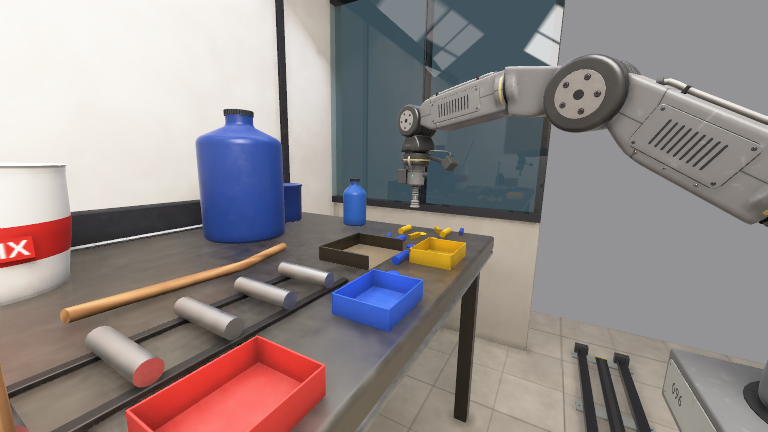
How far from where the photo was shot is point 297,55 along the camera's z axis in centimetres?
199.4

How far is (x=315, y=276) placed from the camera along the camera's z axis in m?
0.697

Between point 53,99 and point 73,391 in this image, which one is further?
point 53,99

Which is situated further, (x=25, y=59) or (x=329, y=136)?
(x=329, y=136)

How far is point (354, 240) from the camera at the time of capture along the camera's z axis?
3.532 feet

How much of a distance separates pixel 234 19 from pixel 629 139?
1897 mm

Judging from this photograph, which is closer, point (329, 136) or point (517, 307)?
point (517, 307)

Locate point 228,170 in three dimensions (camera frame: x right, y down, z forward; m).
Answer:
(-0.532, -0.156, 1.030)

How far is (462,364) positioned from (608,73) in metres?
1.269

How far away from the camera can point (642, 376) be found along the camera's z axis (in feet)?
5.554

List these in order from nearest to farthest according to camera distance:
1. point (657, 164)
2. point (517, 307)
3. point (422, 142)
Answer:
1. point (657, 164)
2. point (422, 142)
3. point (517, 307)

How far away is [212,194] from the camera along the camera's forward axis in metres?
1.049

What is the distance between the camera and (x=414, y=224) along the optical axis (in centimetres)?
215.0

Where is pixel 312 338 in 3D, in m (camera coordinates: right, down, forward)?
(-0.123, 0.210, 0.517)

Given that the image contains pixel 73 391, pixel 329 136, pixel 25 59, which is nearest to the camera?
pixel 73 391

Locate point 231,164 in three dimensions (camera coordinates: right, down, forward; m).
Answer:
(-0.521, -0.176, 1.028)

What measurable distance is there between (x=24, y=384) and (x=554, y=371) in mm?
2072

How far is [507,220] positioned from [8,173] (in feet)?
6.383

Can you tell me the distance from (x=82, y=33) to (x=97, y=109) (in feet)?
0.870

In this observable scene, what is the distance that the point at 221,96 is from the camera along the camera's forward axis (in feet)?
5.181

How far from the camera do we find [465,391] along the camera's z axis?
134.0 centimetres

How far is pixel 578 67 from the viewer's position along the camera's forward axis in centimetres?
39.5

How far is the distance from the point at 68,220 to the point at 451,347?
1.885m
